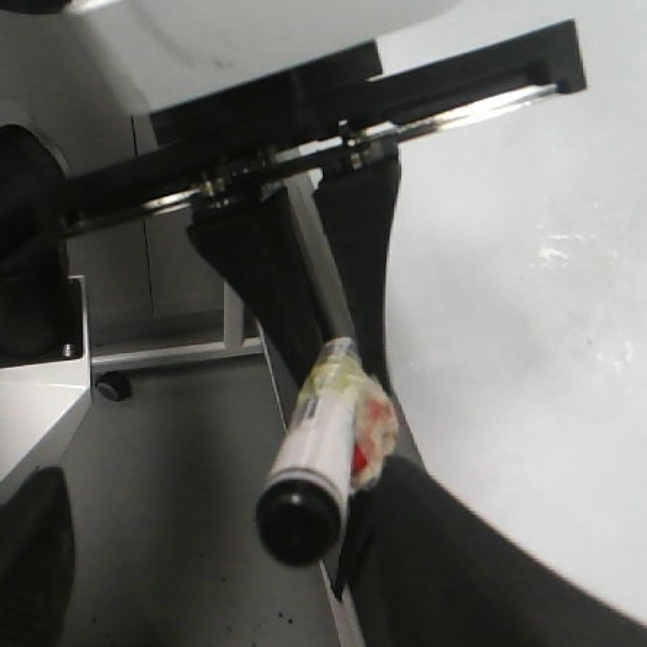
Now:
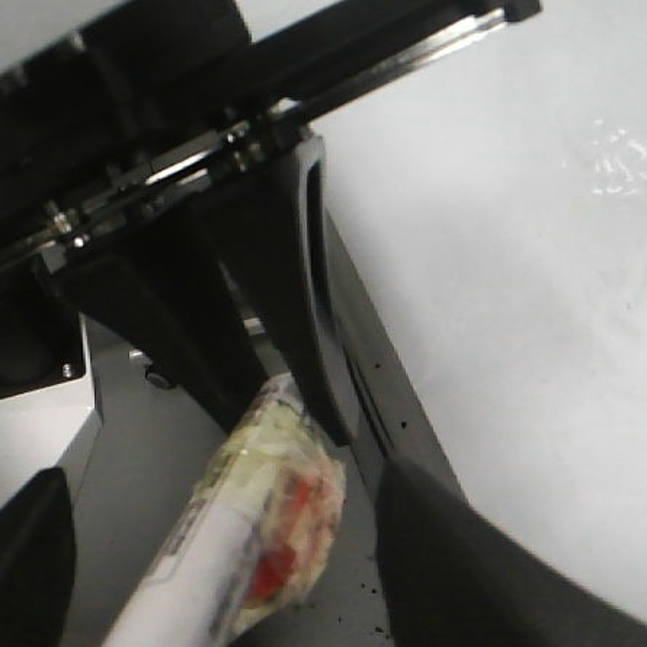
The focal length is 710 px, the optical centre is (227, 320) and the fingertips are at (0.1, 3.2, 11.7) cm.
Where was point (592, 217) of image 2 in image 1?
[566, 268]
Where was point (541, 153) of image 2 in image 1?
[530, 212]
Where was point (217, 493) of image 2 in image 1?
[326, 393]
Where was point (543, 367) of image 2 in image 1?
[514, 385]
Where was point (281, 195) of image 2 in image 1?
[389, 190]
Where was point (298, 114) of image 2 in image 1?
[396, 134]
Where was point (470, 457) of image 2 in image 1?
[443, 456]
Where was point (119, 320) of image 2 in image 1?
[231, 269]
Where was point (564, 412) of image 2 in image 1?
[528, 423]
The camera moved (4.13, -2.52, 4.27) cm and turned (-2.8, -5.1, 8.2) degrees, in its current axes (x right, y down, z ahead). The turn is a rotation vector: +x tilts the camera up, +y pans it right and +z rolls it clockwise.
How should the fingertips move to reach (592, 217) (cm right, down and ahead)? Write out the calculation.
In image 1: (566, 268)
Lens distortion: small
With the camera's turn undone = (566, 268) rotated by (2.8, 5.1, -8.2) degrees = (635, 174)
Shift in x = 635 − 592 = 43 px
Pixels from centre = 635 − 227 = 408 px
Depth = (focal length × move right − pixels from centre × move ahead) ÷ shift = (710 × 4.13 − 408 × 4.27) ÷ 43 = (2932.3 − 1742.16) ÷ 43 = 1190.14 ÷ 43 = 27.7 cm
Right of the camera = (x − centre x) × depth ÷ focal length = (592 − 227) × 27.7 ÷ 710 = 14.2 cm
Down from the camera = (y − centre y) × depth ÷ focal length = (217 − 320) × 27.7 ÷ 710 = -4.0 cm
From the fingertips = (right, down, depth) − fingertips = (14.2, -4.0, 27.7) − (0.1, 3.2, 11.7) = (14.1, -7.2, 16.0) cm
Is that point where the fingertips would close? no
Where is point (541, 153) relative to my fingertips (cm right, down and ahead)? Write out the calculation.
In image 1: (530, 212)
Lens distortion: small
With the camera's turn undone = (530, 212) rotated by (2.8, 5.1, -8.2) degrees = (589, 122)
Shift in x = 589 − 541 = 48 px
Pixels from centre = 589 − 227 = 362 px
Depth = (focal length × move right − pixels from centre × move ahead) ÷ shift = (710 × 4.13 − 362 × 4.27) ÷ 48 = (2932.3 − 1545.74) ÷ 48 = 1386.56 ÷ 48 = 28.9 cm
Right of the camera ≈ 12.6 cm
Down from the camera ≈ -6.7 cm
From the fingertips = (right, down, depth) − fingertips = (12.6, -6.7, 28.9) − (0.1, 3.2, 11.7) = (12.5, -9.9, 17.2) cm
Is that point where the fingertips would close? no
